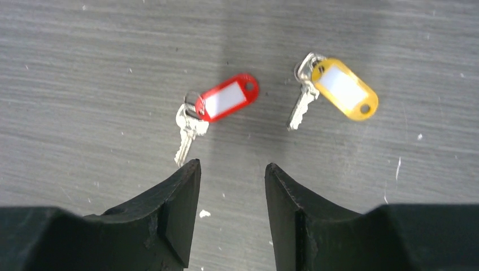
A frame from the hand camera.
Prompt: Going to the yellow tag at column 338, row 84 and then back again, does the gripper move leftward first, in the camera's view?
Response: no

Prompt: In standard pixel coordinates, does the red-tagged key at column 235, row 93 have a smaller x-coordinate than the yellow tag at column 338, row 84?
Response: yes

